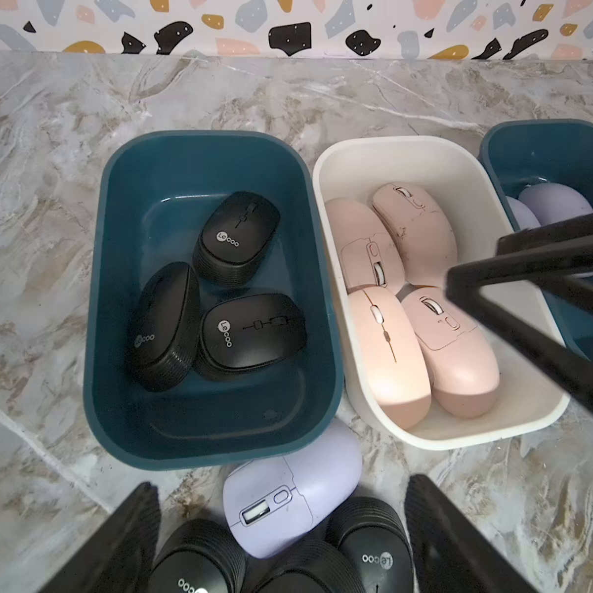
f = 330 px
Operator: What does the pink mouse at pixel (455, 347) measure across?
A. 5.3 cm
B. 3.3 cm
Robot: A
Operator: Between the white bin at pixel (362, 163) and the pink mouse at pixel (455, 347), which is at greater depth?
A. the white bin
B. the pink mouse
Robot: A
